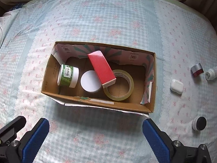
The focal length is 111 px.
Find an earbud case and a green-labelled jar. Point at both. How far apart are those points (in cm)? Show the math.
Earbud case: at (176, 86), depth: about 31.4 cm
Green-labelled jar: at (68, 75), depth: about 32.4 cm
Difference across the image: about 37.1 cm
Depth difference = 32.4 - 31.4 = 1.0 cm
Total distance = sqrt(difference across the image^2 + depth difference^2) = sqrt(37.1^2 + 1.0^2) = 37.1 cm
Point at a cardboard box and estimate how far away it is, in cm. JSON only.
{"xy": [152, 80], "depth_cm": 27.0}
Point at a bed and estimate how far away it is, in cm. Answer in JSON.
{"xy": [94, 18], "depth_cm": 43.7}
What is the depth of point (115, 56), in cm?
33.7
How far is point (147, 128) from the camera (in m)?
0.10
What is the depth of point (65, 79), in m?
0.32
